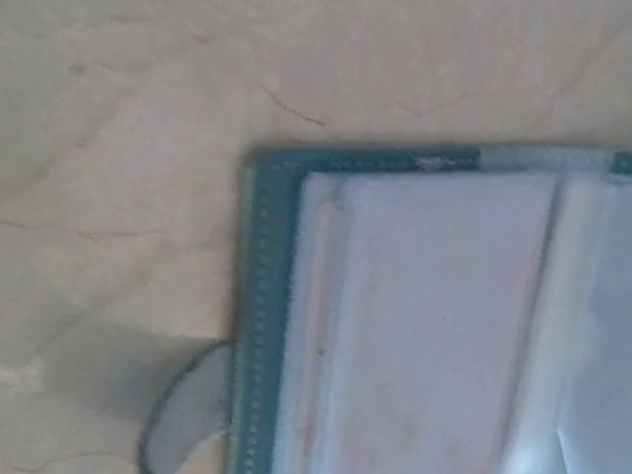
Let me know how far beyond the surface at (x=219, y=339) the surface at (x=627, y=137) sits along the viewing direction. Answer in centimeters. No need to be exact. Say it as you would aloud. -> Five centimetres
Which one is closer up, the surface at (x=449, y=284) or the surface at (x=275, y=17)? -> The surface at (x=275, y=17)
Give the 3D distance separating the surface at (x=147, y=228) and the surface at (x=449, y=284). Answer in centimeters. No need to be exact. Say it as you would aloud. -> Seven centimetres
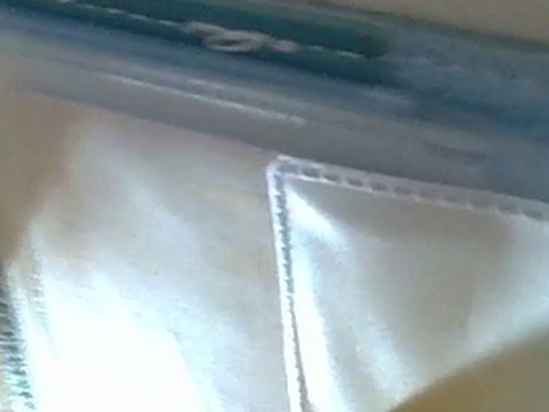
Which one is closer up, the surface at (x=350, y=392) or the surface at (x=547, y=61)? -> The surface at (x=547, y=61)
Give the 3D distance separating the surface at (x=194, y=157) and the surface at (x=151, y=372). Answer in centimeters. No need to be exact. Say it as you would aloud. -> Four centimetres
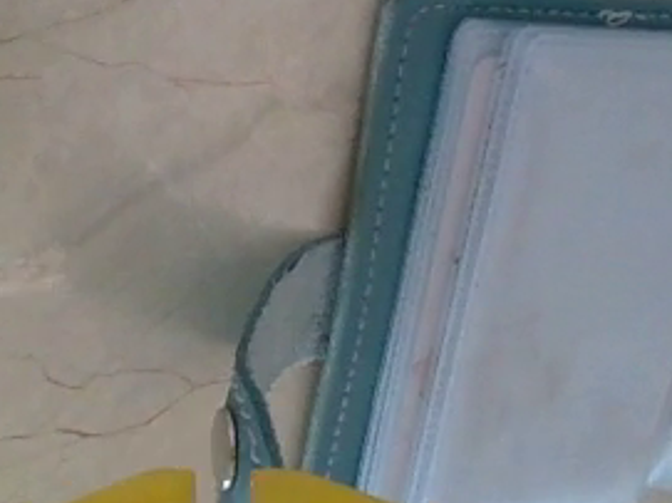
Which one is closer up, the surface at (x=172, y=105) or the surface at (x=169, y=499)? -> The surface at (x=169, y=499)
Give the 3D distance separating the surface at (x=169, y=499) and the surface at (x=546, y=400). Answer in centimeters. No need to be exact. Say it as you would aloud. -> Eleven centimetres
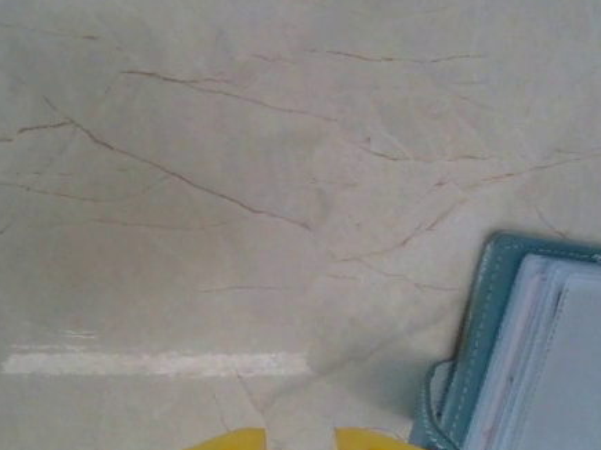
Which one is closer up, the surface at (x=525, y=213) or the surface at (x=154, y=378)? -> The surface at (x=154, y=378)
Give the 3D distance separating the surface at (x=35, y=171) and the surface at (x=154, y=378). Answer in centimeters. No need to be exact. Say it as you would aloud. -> Six centimetres
